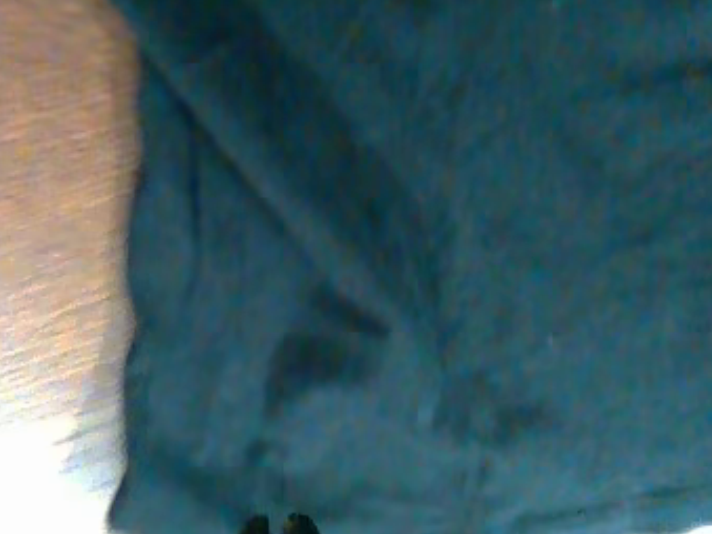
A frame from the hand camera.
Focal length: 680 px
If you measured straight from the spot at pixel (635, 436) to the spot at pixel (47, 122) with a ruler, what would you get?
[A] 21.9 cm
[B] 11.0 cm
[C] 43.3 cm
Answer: A
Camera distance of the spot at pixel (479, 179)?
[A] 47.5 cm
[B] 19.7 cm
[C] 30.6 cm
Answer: B
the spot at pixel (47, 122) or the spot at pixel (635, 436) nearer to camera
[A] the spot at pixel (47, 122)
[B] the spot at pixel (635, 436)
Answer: A
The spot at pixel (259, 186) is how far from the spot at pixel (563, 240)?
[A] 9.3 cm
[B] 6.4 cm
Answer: A
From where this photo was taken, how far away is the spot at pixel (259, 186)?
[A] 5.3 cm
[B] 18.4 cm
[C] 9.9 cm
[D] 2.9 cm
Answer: B
